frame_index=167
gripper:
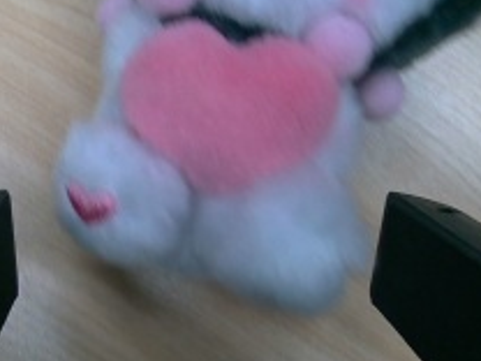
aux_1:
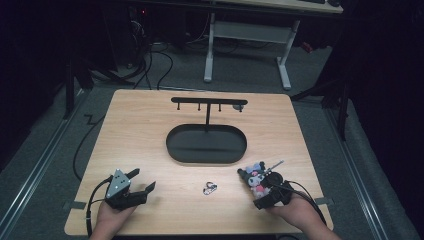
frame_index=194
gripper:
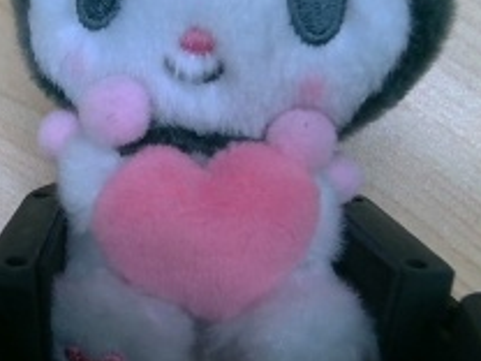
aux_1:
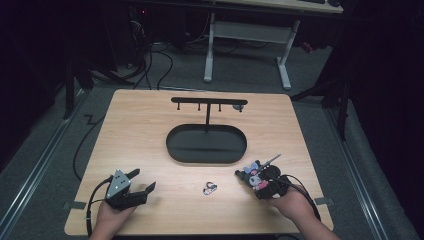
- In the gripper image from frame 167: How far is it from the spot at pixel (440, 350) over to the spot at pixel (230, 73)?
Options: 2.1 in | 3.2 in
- 2.1 in
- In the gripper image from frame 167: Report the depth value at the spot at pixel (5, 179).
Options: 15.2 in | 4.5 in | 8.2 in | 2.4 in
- 4.5 in
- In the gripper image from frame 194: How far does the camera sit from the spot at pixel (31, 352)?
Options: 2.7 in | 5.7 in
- 2.7 in
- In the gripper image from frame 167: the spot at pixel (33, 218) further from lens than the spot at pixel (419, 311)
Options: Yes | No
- Yes
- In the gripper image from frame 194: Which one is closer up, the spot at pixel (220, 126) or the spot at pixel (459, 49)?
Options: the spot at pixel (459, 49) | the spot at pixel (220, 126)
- the spot at pixel (220, 126)
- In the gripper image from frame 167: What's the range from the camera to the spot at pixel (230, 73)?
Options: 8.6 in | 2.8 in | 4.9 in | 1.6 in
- 2.8 in
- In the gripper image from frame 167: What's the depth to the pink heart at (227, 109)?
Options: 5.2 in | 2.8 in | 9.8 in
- 2.8 in
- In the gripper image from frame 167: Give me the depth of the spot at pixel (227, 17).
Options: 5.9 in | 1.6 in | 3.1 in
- 3.1 in
